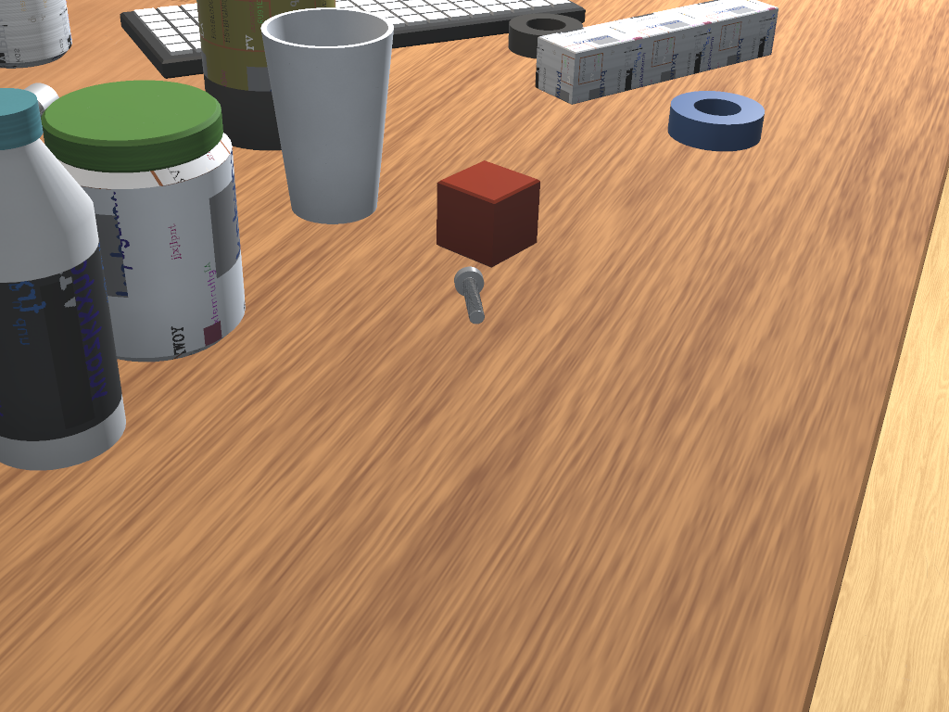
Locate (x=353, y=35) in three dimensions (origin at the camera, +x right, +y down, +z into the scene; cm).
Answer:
(-6.9, -18.4, 70.7)

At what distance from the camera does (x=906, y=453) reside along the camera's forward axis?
1.60 m

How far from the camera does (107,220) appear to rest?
1.758ft

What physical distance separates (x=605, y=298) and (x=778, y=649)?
0.826 feet

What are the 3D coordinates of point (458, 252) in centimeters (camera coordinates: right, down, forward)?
(-0.9, -5.7, 68.1)

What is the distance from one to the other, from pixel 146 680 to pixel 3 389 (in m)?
0.14

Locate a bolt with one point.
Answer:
(471, 291)

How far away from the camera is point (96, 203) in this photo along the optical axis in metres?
0.53

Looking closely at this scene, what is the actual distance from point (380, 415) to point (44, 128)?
0.19m

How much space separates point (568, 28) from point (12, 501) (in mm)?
632

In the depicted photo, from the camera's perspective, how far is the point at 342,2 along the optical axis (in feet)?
3.34

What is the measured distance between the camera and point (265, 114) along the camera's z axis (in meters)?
0.79

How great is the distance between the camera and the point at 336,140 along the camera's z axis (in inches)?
26.69

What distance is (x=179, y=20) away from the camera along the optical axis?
0.96 metres

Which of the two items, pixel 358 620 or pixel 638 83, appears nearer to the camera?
pixel 358 620

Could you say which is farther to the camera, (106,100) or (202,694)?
(106,100)

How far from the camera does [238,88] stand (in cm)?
77.9

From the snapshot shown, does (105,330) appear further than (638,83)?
No

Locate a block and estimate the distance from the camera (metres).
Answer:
(487,212), 0.654 metres
